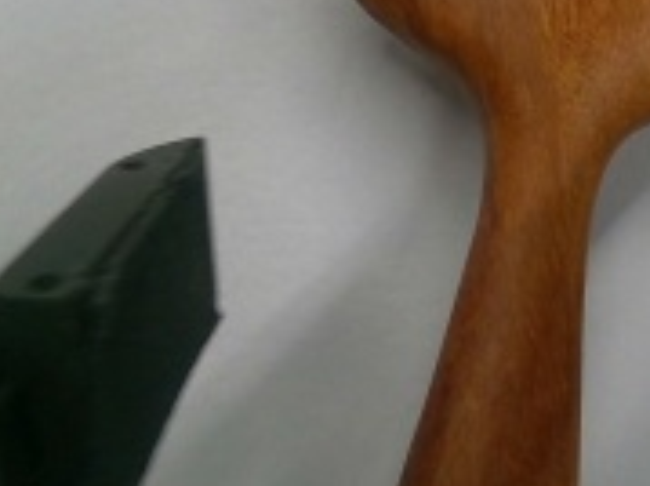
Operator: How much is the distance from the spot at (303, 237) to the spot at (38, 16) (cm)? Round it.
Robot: The distance from the spot at (303, 237) to the spot at (38, 16) is 7 cm.
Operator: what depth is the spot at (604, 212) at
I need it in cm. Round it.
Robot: The spot at (604, 212) has a depth from the camera of 15 cm.
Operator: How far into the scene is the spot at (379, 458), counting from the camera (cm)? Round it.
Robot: From where the picture was taken, the spot at (379, 458) is about 14 cm away.
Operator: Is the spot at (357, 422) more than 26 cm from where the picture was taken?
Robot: no
